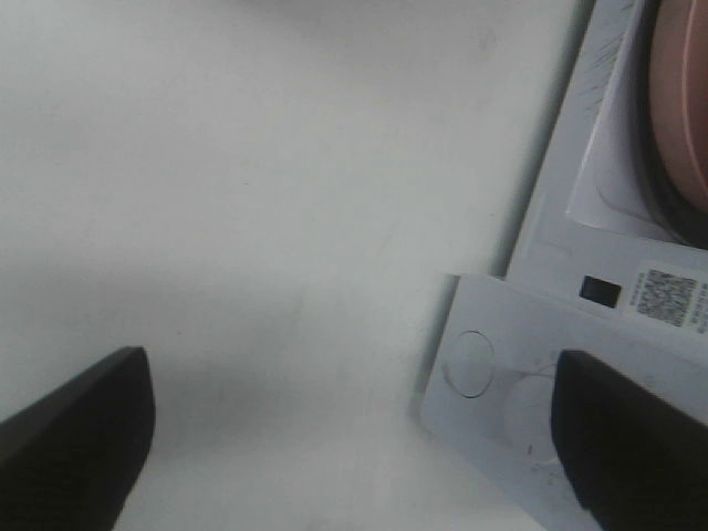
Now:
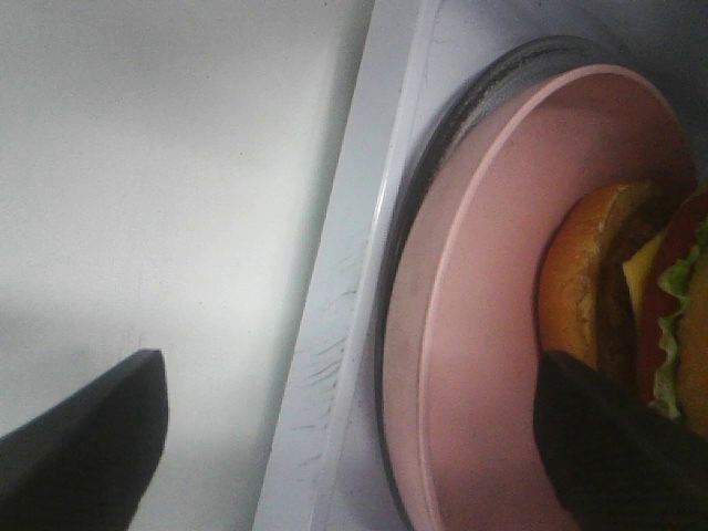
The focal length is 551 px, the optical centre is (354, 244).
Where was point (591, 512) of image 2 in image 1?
on the gripper
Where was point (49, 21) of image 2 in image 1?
out of view
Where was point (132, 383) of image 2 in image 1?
on the gripper
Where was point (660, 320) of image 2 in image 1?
out of view
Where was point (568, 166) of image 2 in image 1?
out of view
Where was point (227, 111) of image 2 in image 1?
out of view
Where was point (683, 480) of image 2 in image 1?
on the gripper
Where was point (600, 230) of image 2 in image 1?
out of view
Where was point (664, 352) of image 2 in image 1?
out of view
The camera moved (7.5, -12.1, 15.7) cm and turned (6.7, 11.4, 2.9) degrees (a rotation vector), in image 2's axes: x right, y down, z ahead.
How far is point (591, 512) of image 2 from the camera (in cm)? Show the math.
Match in image 1: it moves with the camera, so can't triangulate
Depth by eye ≈ 9.9 cm
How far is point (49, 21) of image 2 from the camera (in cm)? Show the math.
Match in image 1: out of view, so can't triangulate
Depth by eye ≈ 16.1 cm
